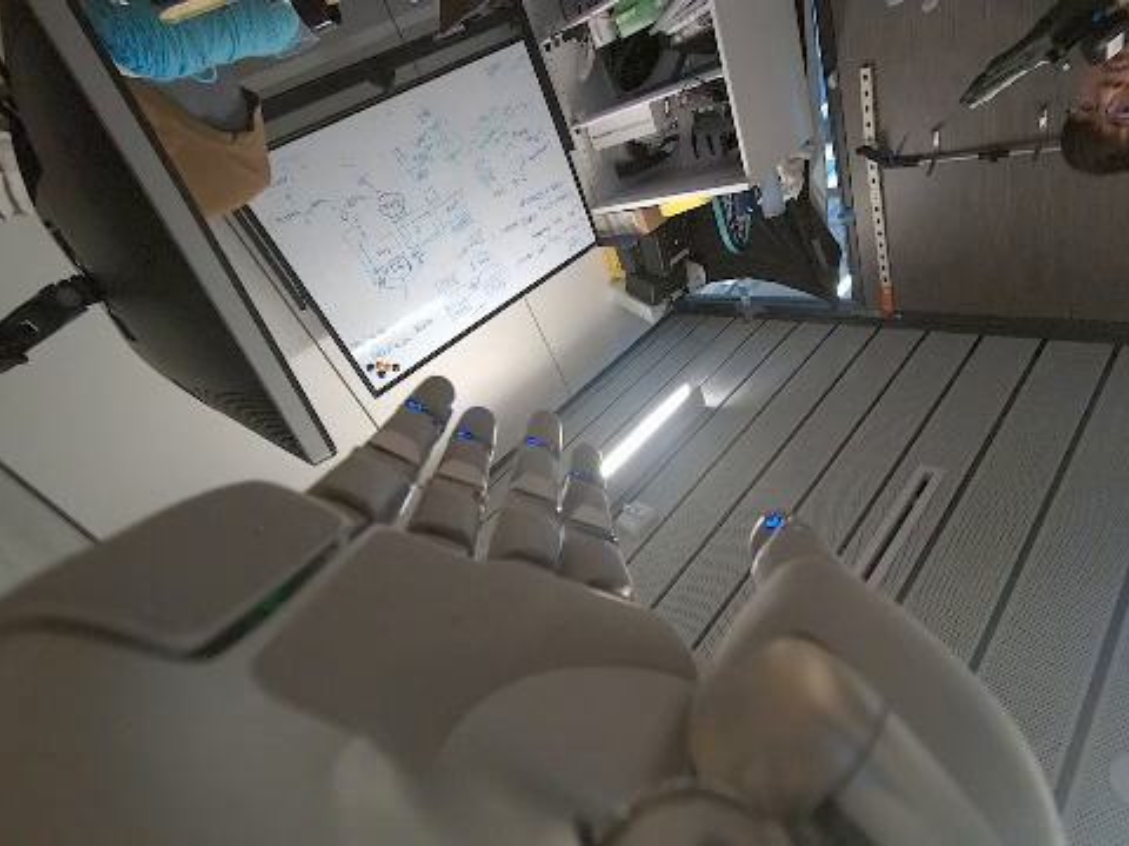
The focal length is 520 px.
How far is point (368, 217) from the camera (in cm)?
175.2
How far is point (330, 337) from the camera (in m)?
1.786
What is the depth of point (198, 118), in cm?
138.6
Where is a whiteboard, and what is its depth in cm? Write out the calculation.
Location: (417, 189)
Endpoints: (305, 286), (551, 120)
Span in pixels = √((551 - 305)² + (286 - 120)²) = 297 px
Actual span ≈ 106.9 cm
Distance = focal length × actual span / span in pixels = 520 × 106.9 / 297 = 187.2 cm
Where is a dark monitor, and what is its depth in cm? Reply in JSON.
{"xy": [172, 215], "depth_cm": 39.7}
